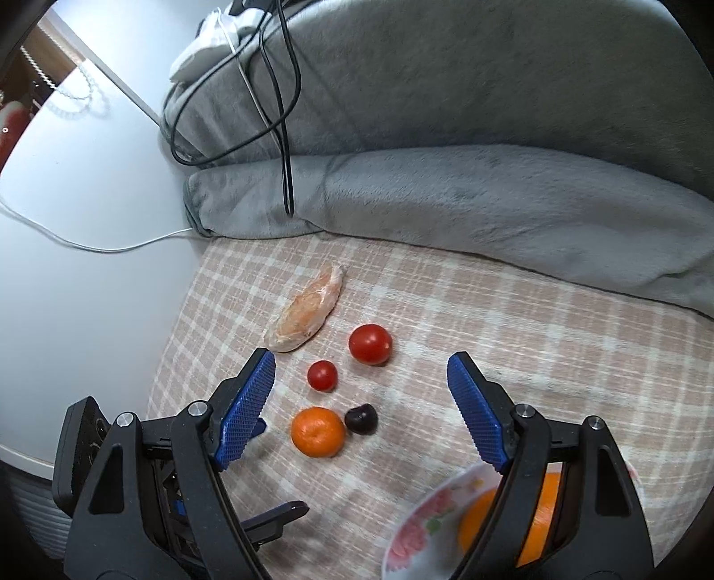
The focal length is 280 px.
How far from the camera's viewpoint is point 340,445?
176 millimetres

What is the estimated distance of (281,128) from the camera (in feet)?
0.741

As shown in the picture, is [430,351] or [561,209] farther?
[430,351]

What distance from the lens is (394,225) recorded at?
0.737 ft

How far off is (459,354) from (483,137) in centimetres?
15.1

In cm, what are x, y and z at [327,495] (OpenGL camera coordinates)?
(-2.5, -17.1, -17.1)

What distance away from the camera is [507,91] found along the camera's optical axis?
119 millimetres

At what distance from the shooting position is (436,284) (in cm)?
21.5

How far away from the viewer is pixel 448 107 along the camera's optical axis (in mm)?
152

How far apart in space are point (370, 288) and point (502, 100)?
18.2 centimetres

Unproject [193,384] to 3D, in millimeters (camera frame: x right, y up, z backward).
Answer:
(-209, -130, -283)

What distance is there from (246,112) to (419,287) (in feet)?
0.789

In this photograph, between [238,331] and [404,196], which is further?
[238,331]

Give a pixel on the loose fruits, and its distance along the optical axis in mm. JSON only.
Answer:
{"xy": [318, 432], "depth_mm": 172}

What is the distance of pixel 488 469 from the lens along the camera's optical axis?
11.7 cm

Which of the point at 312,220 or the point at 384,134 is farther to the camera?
the point at 312,220

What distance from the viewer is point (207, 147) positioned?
0.300m

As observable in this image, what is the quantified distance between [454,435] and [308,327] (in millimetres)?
145
